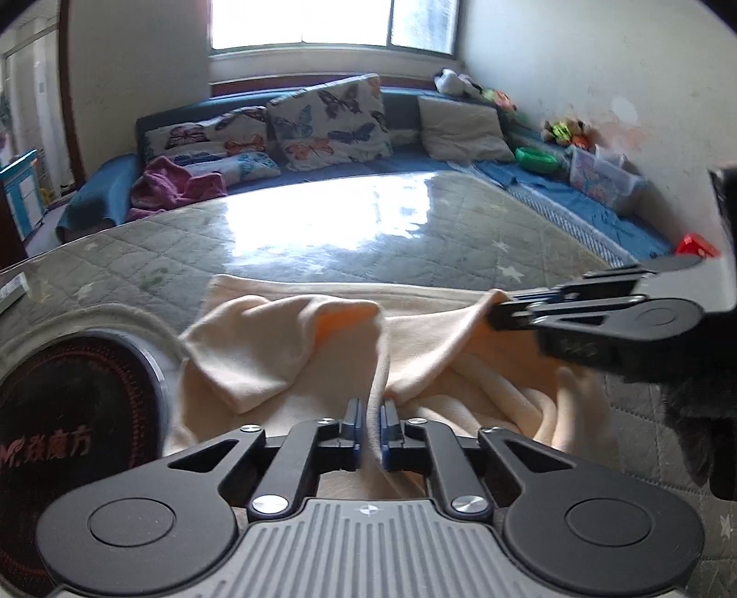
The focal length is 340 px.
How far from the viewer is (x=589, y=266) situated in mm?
361

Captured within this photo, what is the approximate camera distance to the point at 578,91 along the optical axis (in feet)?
4.918

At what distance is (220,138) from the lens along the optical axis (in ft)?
4.363

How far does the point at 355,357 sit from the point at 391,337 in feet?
0.092

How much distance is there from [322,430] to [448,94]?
7.818ft

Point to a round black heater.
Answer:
[69,414]

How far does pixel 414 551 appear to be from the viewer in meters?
0.052

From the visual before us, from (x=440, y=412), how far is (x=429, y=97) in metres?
2.129

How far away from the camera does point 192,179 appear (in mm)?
1122

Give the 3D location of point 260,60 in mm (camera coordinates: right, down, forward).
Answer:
(-757, -1823, 1747)

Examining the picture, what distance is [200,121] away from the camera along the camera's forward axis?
1322 mm

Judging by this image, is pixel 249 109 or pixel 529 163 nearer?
pixel 249 109

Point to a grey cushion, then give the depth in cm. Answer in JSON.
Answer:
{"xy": [461, 129], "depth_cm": 178.6}

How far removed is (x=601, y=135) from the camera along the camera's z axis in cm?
149.9

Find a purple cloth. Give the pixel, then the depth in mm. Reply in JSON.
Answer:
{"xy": [171, 184], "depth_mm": 1093}

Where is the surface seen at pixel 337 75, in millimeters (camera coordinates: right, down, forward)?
(-216, -1672, 1852)

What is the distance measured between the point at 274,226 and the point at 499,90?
2686 mm

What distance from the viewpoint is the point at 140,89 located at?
112.3cm

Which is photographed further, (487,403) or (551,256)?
(551,256)

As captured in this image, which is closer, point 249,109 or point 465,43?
point 249,109
